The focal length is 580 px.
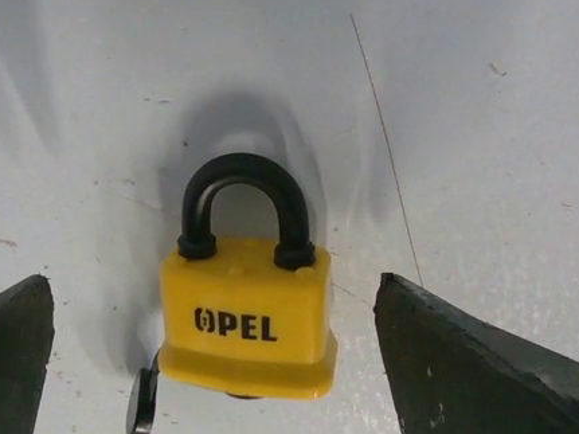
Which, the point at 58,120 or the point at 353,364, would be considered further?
the point at 353,364

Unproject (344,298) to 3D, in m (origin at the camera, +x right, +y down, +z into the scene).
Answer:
(0.016, 0.024, 0.174)

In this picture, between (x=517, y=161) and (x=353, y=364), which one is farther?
(x=353, y=364)

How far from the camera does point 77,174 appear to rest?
6.27 inches

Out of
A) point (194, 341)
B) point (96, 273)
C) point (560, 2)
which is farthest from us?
point (96, 273)

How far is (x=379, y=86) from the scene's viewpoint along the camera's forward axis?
0.143 metres

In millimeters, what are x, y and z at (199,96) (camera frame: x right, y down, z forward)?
(-23, -31, 146)

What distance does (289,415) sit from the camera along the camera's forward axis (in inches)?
7.84

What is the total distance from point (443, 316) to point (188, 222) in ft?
0.222

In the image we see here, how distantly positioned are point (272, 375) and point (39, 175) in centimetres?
8.7

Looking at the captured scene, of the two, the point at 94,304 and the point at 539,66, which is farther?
the point at 94,304

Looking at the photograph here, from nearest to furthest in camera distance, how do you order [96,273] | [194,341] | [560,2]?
[560,2] → [194,341] → [96,273]

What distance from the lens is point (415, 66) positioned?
0.461 feet

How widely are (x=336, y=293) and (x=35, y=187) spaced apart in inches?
3.70

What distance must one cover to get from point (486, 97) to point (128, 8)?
88mm

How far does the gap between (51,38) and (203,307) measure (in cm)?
7.9

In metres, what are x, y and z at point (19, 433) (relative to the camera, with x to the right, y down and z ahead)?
(-0.058, 0.047, 0.117)

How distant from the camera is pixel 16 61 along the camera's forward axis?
0.144 m

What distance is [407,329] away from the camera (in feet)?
0.425

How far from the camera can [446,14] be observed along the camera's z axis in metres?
0.135

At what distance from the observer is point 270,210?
0.523ft

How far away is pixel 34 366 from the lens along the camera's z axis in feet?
0.414

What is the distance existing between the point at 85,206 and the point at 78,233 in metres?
0.010
